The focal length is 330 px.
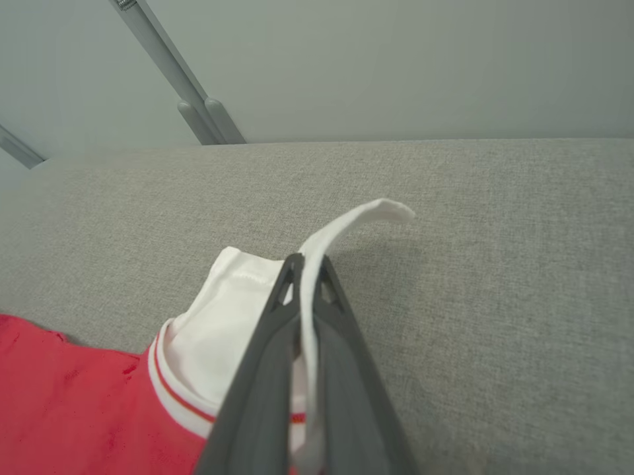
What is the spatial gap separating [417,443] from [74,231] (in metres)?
0.281

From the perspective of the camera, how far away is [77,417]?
5.74 inches

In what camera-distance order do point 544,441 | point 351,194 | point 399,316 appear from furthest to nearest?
1. point 351,194
2. point 399,316
3. point 544,441

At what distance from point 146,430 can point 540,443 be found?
15.0 cm

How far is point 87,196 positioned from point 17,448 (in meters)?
0.205

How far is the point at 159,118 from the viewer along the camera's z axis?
0.628 meters

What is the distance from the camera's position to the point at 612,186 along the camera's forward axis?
0.511 feet

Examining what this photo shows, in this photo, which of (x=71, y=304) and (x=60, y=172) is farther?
(x=60, y=172)

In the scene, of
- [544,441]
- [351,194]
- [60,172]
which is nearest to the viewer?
[544,441]

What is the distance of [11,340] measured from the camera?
191 mm

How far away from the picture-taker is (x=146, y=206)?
244mm

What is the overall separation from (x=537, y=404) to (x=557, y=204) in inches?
3.62

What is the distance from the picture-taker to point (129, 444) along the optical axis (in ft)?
0.445

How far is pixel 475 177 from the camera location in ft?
0.587

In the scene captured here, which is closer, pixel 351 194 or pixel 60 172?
pixel 351 194

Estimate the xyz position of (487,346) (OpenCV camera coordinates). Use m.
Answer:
(0.064, 0.041, 0.127)

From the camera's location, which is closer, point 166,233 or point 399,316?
point 399,316

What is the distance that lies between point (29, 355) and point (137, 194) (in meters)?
0.134

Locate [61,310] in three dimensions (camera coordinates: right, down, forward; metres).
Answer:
(-0.167, 0.048, 0.200)

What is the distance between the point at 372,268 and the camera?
15.8 cm

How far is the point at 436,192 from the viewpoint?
178 mm

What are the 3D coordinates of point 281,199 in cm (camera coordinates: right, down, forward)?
(-2.3, -2.4, 20.5)
